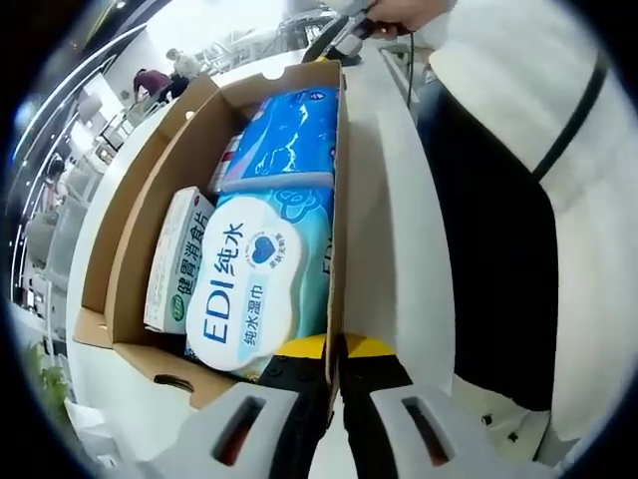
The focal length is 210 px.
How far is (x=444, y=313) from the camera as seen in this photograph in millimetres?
145

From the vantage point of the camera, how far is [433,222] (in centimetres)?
17.6

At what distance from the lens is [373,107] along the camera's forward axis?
254 millimetres

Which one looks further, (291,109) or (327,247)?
(291,109)

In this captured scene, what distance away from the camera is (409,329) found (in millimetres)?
145

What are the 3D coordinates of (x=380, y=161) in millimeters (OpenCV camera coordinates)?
(54, -89, 211)

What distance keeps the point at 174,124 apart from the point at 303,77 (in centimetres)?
21.7

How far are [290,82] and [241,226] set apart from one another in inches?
7.16

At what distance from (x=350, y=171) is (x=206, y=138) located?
164mm

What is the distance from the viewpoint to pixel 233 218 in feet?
0.421

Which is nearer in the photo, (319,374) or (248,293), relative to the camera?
(319,374)

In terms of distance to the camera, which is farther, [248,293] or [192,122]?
[192,122]

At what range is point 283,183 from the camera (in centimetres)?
14.4

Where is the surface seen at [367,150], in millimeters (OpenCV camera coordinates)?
(42, -105, 220)

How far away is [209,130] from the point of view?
18.3 centimetres

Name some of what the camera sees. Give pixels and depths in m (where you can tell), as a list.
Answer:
- box (130, 249)
- small carton (180, 259): 0.128 m
- wipes pack (254, 284): 0.110 m

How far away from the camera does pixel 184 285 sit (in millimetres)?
130

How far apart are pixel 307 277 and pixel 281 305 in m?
0.022
